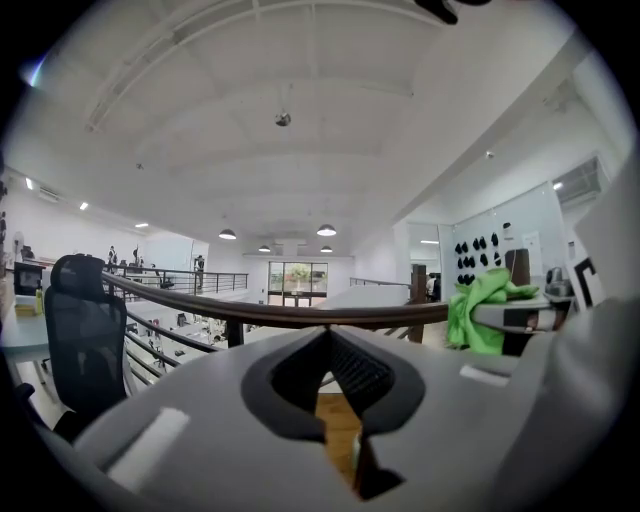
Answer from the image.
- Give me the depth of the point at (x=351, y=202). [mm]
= 4977
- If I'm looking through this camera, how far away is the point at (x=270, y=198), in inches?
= 184.6
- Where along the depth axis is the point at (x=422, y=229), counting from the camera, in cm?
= 342.1
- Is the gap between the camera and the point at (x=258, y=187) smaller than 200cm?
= no
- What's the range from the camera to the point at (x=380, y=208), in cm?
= 332.7
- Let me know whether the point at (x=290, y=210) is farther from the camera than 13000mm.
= no
